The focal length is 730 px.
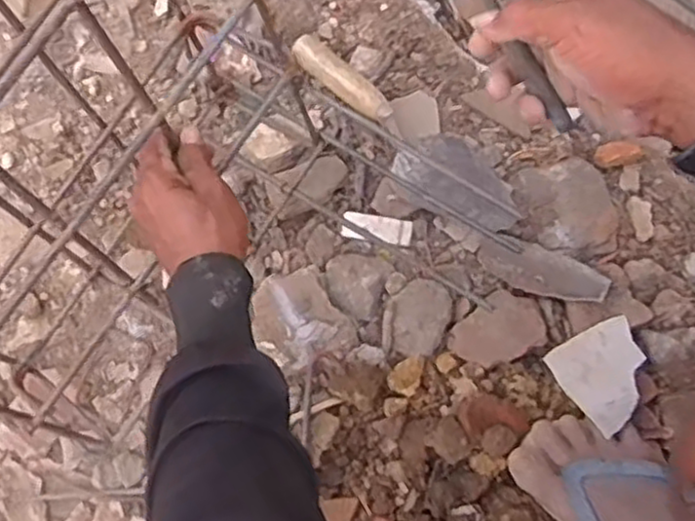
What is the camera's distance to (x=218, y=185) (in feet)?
1.725

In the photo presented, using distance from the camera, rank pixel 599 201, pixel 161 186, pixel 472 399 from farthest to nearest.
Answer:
pixel 599 201 → pixel 472 399 → pixel 161 186

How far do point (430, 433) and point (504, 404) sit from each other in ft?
0.256

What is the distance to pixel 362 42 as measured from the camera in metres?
0.828

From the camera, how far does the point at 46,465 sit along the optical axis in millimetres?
795

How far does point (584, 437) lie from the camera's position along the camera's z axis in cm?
69.7

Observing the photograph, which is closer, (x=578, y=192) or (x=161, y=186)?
(x=161, y=186)

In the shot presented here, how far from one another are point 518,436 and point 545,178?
26.8 cm

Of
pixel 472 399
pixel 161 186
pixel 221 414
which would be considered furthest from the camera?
pixel 472 399

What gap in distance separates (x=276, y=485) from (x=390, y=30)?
0.588m

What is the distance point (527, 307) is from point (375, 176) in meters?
0.210

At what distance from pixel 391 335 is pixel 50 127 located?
1.417 feet

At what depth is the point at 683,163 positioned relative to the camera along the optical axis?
1.346 feet

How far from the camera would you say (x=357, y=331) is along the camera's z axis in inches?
29.96

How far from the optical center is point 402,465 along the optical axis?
2.341 ft

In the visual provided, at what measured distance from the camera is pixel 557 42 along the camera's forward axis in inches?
15.16

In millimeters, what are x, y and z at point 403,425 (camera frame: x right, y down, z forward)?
(55, 165, 729)

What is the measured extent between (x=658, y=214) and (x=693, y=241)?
0.147ft

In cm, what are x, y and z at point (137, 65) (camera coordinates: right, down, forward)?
(-23.5, -21.8, 81.0)

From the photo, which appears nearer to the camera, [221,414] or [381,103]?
[221,414]

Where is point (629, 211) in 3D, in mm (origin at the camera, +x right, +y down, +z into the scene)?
(302, -52, 787)

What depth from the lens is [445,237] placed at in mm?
778

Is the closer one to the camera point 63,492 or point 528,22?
point 528,22
